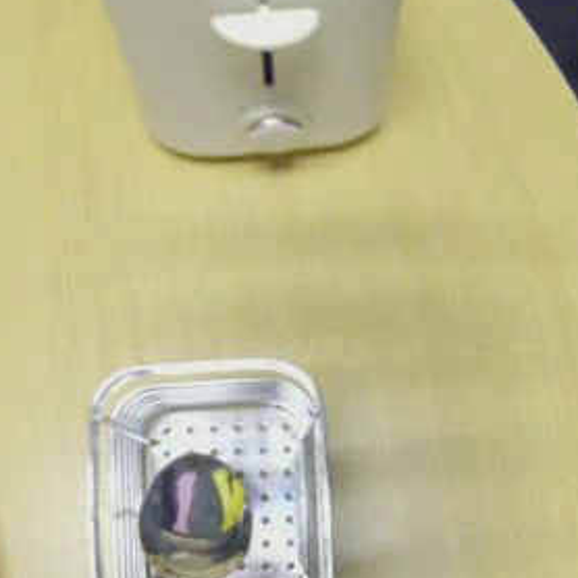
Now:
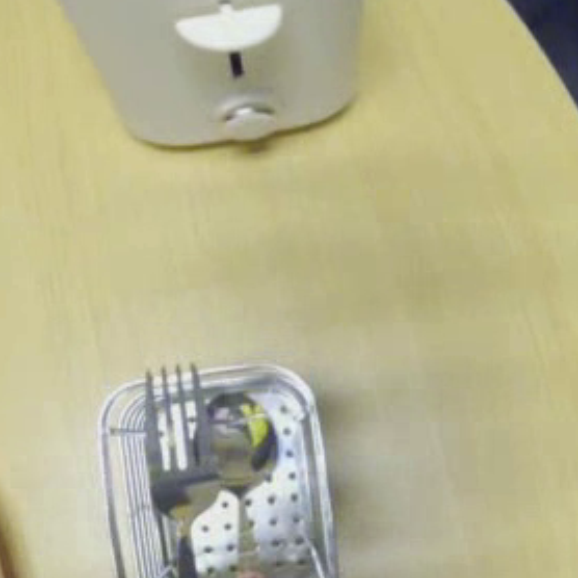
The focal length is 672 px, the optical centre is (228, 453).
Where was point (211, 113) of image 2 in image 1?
[237, 121]
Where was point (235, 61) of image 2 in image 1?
[267, 66]
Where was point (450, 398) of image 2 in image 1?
[457, 422]
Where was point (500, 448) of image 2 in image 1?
[505, 476]
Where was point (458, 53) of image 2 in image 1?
[486, 85]
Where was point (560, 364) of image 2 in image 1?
[571, 395]
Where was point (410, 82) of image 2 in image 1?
[437, 110]
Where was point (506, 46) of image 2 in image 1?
[534, 82]
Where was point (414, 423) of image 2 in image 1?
[419, 445]
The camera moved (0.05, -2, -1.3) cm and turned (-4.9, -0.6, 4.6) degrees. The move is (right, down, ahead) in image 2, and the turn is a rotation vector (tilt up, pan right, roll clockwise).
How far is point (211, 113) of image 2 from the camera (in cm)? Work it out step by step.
In image 1: (237, 121)
Lens distortion: too large to triangulate
Depth: about 27.1 cm
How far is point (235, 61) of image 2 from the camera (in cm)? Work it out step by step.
In image 1: (267, 66)
Lens distortion: too large to triangulate
Depth: about 22.5 cm
